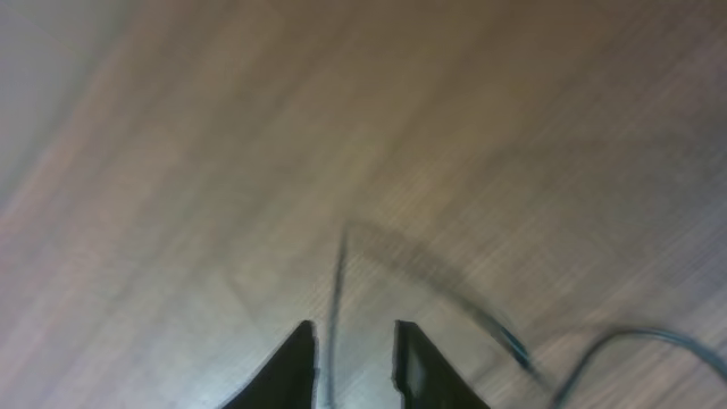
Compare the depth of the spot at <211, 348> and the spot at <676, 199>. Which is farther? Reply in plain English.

Looks like the spot at <211, 348>.

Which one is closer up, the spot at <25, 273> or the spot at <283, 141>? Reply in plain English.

The spot at <283, 141> is closest.

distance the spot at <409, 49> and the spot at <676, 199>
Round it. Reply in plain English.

That's roughly 0.17 m.

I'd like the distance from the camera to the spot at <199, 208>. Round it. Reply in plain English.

I'd estimate 0.29 m.

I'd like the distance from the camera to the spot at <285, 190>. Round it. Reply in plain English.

It's roughly 0.26 m from the lens.

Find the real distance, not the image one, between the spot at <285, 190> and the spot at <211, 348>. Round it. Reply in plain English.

~0.12 m

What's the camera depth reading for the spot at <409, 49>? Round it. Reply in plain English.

About 0.24 m from the camera.

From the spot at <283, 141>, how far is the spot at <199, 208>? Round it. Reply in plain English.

About 0.09 m.

